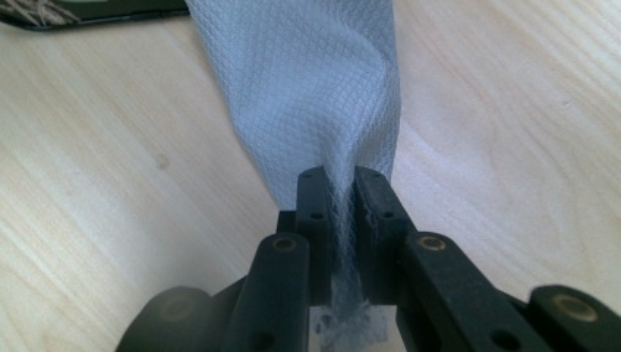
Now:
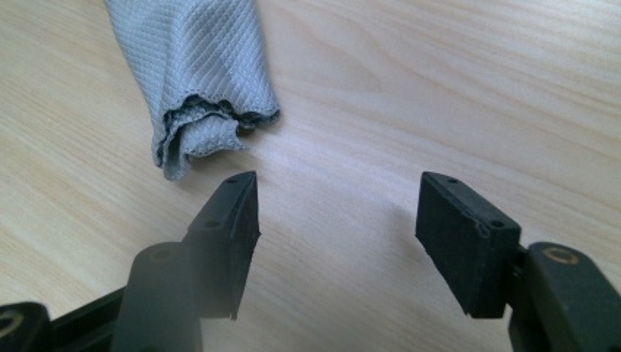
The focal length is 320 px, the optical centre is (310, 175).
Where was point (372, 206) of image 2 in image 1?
out of view
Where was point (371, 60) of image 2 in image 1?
out of view
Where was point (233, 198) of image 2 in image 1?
on the gripper
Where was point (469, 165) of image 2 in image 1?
out of view
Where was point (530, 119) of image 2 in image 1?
out of view
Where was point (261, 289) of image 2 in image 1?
out of view
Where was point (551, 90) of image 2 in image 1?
out of view
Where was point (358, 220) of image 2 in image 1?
out of view
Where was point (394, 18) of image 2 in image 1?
out of view
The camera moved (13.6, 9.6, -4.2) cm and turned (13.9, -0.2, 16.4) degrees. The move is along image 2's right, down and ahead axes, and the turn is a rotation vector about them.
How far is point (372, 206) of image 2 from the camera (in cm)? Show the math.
In image 1: out of view, so can't triangulate
Depth ≈ 12.6 cm
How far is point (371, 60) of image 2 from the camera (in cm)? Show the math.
In image 1: out of view, so can't triangulate
Depth ≈ 14.5 cm
